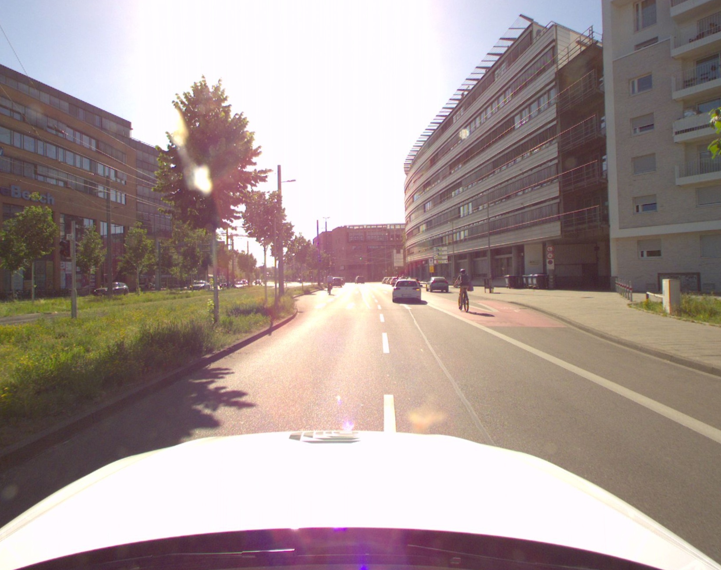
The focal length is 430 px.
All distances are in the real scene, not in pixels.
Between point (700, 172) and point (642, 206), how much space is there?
354 cm

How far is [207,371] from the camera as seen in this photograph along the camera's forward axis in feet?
21.6

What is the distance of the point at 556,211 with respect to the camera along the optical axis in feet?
123

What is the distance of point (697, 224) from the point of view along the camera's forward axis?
95.2 ft

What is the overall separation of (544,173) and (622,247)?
9.68 metres

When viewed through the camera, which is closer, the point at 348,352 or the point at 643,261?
the point at 348,352

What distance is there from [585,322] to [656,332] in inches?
112

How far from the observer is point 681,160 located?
2953 centimetres

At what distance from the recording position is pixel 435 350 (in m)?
8.92

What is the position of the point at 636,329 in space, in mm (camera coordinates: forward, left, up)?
(11397, -6774, -1087)

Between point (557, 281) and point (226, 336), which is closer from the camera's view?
point (226, 336)

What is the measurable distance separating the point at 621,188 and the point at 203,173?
104 feet

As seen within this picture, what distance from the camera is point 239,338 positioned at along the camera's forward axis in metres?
9.27

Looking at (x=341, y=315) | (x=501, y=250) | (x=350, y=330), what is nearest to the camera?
(x=350, y=330)

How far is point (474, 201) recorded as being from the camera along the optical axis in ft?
172

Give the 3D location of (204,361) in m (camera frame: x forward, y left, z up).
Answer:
(6.87, 2.63, -1.25)

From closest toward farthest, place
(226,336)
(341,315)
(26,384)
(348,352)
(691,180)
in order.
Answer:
(26,384)
(348,352)
(226,336)
(341,315)
(691,180)

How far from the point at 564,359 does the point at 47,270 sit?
190 feet

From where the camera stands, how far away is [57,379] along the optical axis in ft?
17.0

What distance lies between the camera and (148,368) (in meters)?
5.88

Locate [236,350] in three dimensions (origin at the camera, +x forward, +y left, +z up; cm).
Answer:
(830, 251, -129)

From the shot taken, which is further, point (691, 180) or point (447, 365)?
point (691, 180)

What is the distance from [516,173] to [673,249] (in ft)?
53.7
